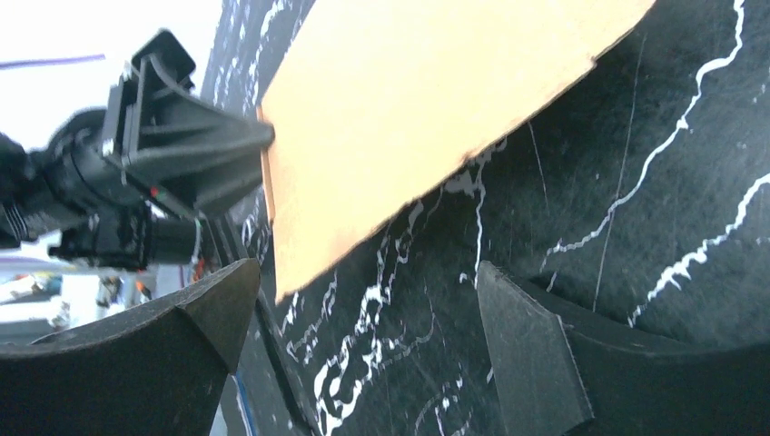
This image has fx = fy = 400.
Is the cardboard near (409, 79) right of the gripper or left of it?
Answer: right
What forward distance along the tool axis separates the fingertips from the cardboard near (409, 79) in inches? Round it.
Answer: 2 in
